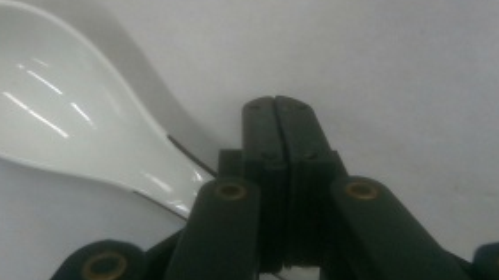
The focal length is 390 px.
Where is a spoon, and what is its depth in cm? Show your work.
Position in the image: (23, 87)
Endpoints: (36, 165), (94, 48)
Span in the image = √((94 - 36)² + (165 - 48)²) = 131 px
Actual span ≈ 3.2 cm
Depth = focal length · actual span / span in the image = 390 · 3.2 / 131 = 9.5 cm
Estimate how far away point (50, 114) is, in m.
0.10
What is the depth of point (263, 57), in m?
0.12
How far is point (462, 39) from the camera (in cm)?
11.7
